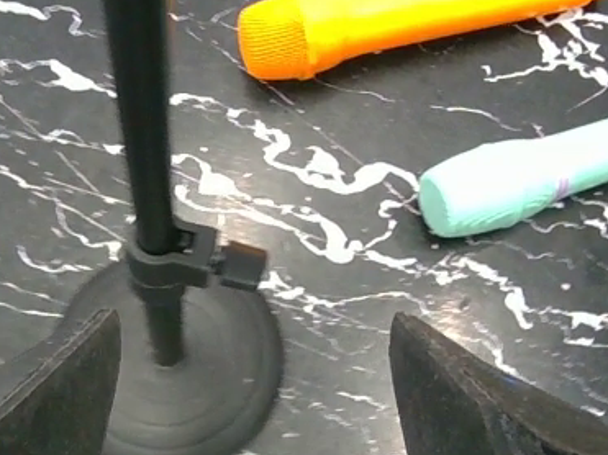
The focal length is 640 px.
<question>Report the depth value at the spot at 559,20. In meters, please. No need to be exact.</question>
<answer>Estimated at 0.42 m.</answer>
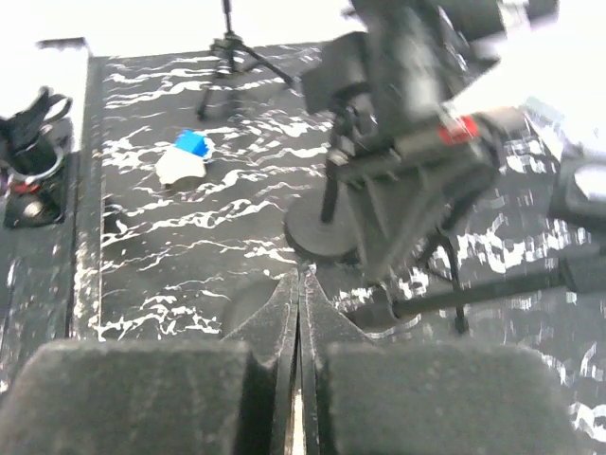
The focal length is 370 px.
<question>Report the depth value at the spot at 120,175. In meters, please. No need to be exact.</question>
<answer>Estimated at 0.53 m.</answer>
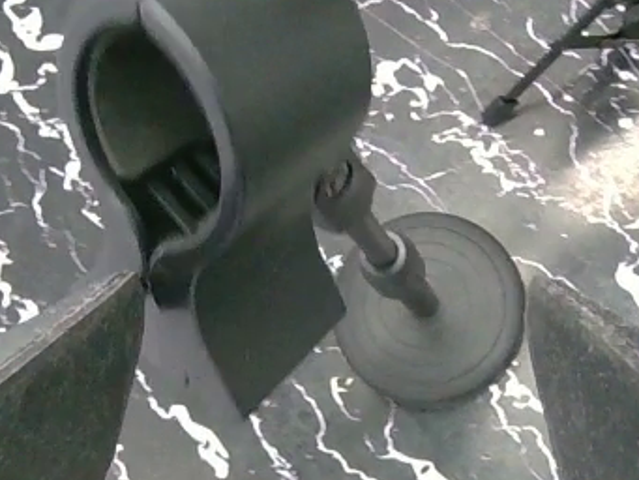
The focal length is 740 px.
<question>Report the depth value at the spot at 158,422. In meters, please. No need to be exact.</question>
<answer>Estimated at 0.46 m.</answer>
